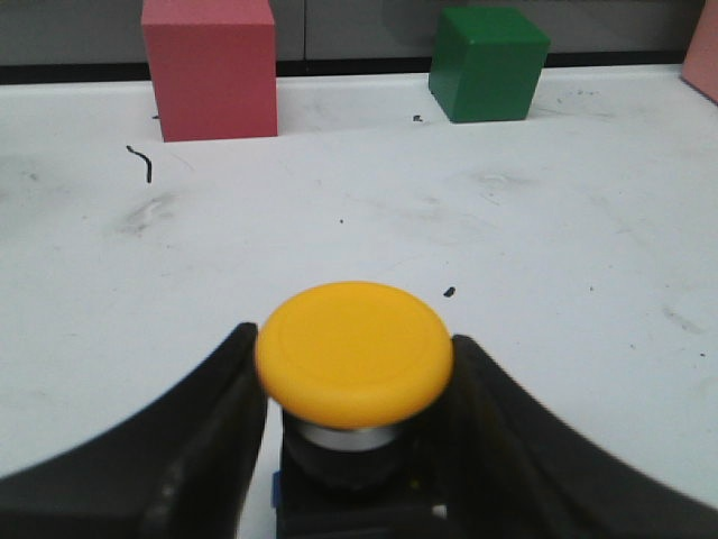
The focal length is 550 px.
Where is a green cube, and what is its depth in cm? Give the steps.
Pixel: (489, 51)
Endpoints: (432, 64), (543, 64)
Span in the image = 543 − 432 = 111 px
Actual span ≈ 6.5 cm
Distance from the camera = focal length × actual span / span in the image = 550 × 6.5 / 111 = 32.2 cm
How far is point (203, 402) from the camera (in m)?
0.083
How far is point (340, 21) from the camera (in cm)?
34.1
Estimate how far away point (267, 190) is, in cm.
26.3
